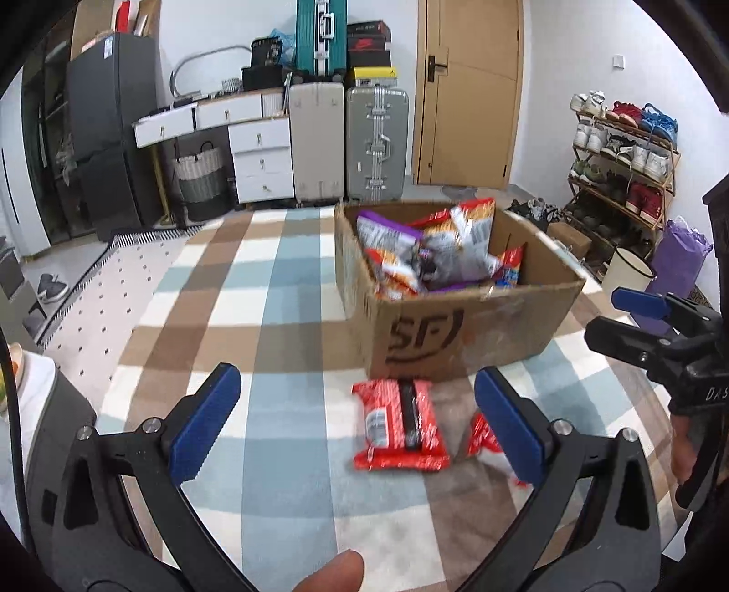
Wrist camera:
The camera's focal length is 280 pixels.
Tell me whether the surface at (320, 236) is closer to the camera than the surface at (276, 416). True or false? False.
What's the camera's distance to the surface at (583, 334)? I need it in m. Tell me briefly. About 0.35 meters.
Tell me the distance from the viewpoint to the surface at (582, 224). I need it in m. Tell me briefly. Approximately 1.63 meters.
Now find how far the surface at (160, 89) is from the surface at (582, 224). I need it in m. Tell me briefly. 3.54 meters
